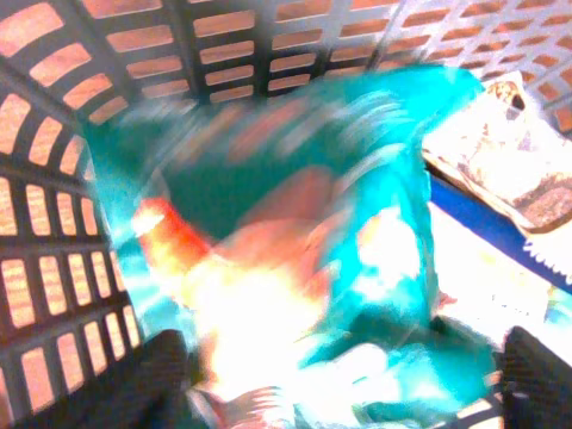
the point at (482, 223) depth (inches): 9
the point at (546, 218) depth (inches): 9
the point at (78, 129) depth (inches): 8
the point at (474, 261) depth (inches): 9
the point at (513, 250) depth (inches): 9
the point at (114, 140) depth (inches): 8
